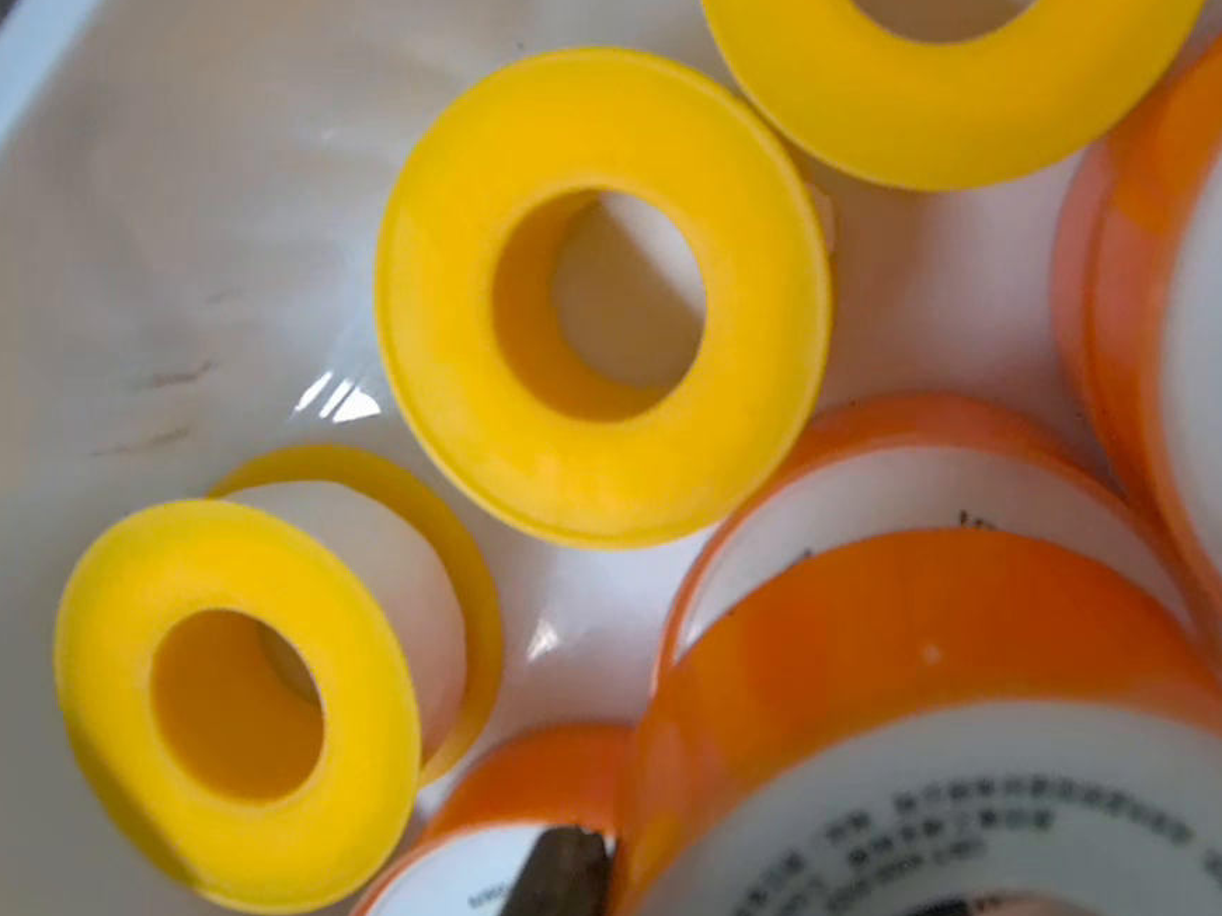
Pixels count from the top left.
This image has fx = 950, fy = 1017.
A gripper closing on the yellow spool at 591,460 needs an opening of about 6 cm.
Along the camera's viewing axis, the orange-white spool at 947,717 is 7 cm out.
